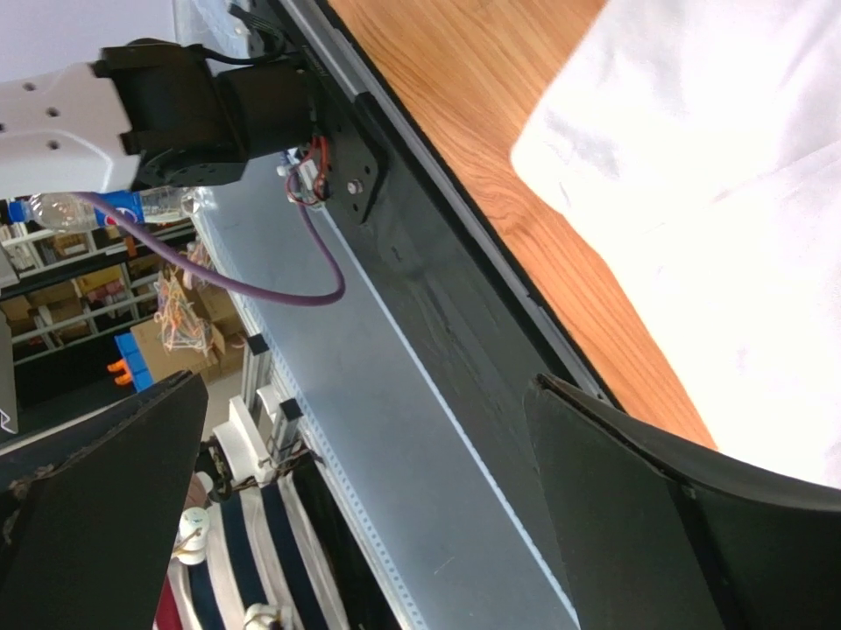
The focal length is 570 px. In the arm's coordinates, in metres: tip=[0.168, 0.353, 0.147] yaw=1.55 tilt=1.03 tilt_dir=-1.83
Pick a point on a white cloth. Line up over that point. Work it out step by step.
White cloth: at (724, 147)
Where the gripper would land: (694, 227)
Gap right in the picture ≈ -0.001 m
Gap up in the picture ≈ 0.031 m
Picture right, in the arm's axes = (cos(yaw), sin(yaw)) = (cos(1.55), sin(1.55)) = (0.021, 1.000)
Picture up, in the arm's axes = (-sin(yaw), cos(yaw)) = (-1.000, 0.021)
Move = gap right × picture right + gap up × picture up = -0.001 × (0.021, 1.000) + 0.031 × (-1.000, 0.021) = (-0.031, 0.000) m
Goal = tip + move = (0.168, 0.353) + (-0.031, 0.000) = (0.137, 0.353) m
Length of the move = √((-0.031)² + 0.000²) = 0.031 m
Lined up already (within 0.02 m)? 0.031 ≥ 0.02, so no
